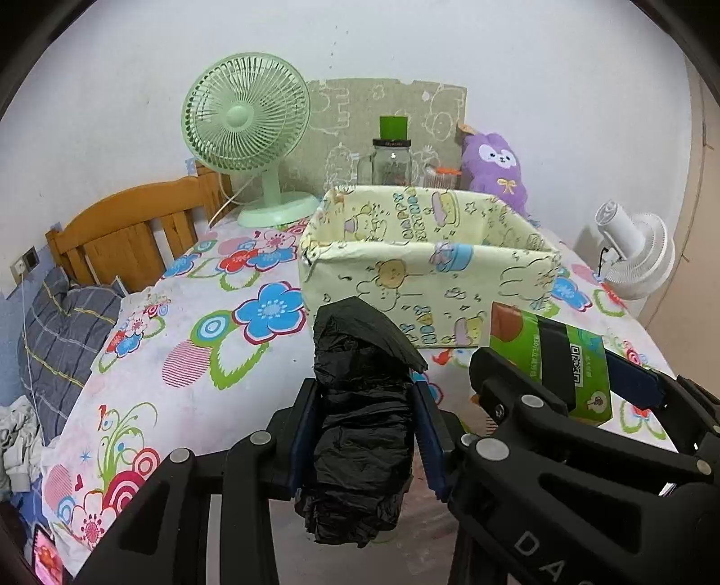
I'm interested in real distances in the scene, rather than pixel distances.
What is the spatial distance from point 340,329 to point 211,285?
287 mm

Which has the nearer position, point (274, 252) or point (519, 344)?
point (519, 344)

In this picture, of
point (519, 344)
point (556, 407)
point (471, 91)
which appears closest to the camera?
point (556, 407)

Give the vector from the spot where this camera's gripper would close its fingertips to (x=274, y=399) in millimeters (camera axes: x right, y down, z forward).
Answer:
(-67, 30, 66)

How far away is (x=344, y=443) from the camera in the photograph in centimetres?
8.6

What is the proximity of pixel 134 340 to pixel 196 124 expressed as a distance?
0.34 m

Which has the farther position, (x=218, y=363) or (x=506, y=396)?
(x=218, y=363)

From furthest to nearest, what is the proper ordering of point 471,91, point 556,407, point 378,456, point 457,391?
point 471,91 > point 457,391 > point 378,456 > point 556,407

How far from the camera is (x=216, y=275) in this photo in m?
0.34

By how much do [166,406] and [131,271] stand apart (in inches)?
31.47

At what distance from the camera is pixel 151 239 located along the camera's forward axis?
628 mm

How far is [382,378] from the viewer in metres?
0.11

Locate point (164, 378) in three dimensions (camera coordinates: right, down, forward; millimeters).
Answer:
(-187, 60, 207)

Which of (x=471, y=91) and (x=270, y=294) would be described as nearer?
(x=270, y=294)

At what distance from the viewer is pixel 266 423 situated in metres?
0.18

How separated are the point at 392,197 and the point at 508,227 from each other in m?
0.13

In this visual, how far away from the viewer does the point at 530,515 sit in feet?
0.12

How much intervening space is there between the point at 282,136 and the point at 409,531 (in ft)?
1.60

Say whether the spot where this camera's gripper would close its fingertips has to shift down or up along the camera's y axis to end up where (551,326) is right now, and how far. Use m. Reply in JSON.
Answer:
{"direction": "up", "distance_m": 0.029}

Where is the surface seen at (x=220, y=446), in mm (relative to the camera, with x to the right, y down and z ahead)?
(-102, 94, 163)

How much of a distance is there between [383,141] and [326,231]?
1.005ft

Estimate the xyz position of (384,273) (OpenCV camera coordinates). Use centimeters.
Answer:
(1.4, -2.7, 18.0)

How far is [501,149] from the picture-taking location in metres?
0.47

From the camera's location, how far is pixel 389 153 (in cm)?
43.2

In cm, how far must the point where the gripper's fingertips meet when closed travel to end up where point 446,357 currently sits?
11.7

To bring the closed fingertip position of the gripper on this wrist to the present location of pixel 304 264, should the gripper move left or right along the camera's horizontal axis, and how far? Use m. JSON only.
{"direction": "left", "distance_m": 0.037}

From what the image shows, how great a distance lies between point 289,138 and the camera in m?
0.36
